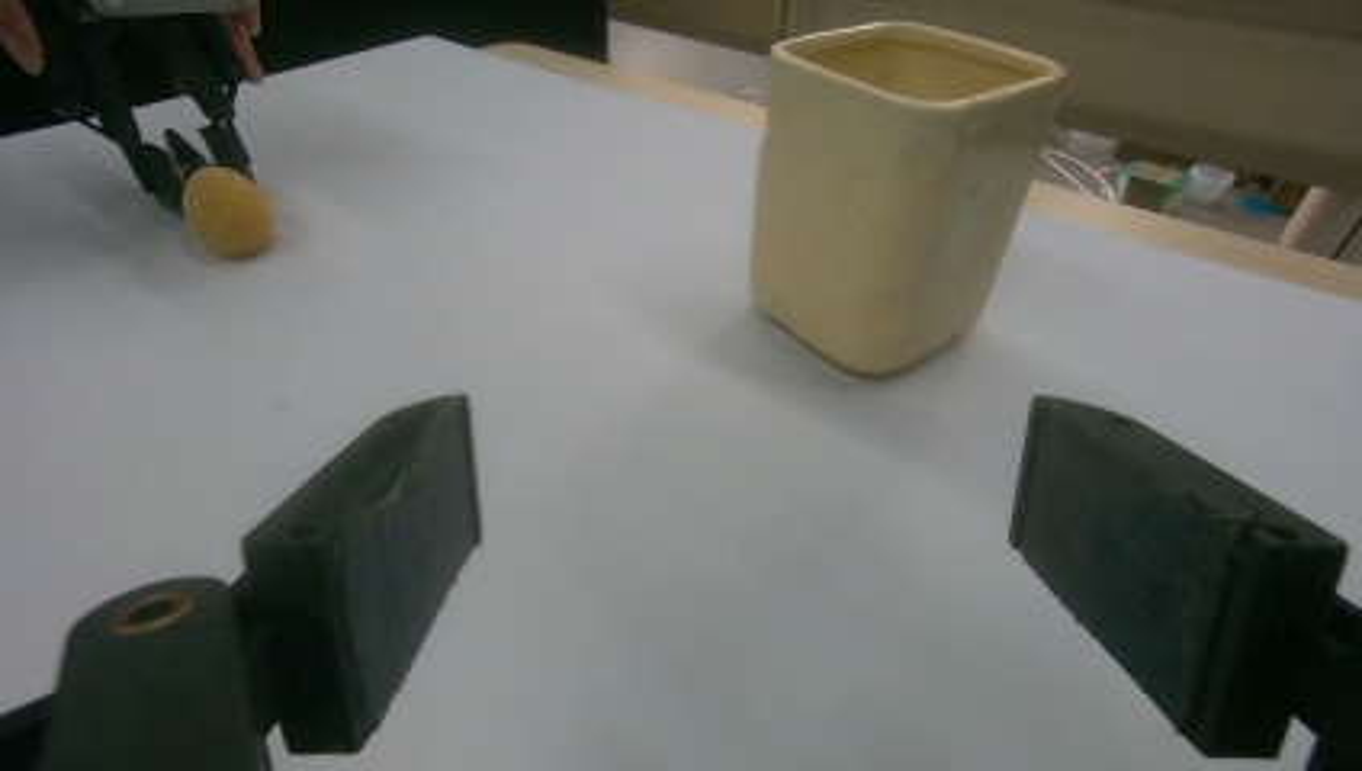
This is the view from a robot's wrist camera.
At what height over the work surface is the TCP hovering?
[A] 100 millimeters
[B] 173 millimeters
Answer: [A] 100 millimeters
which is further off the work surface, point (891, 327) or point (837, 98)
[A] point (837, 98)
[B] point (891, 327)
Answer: [A] point (837, 98)
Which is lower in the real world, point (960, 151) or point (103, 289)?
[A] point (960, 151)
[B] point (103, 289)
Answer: [B] point (103, 289)
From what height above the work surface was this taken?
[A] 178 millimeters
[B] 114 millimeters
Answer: [A] 178 millimeters
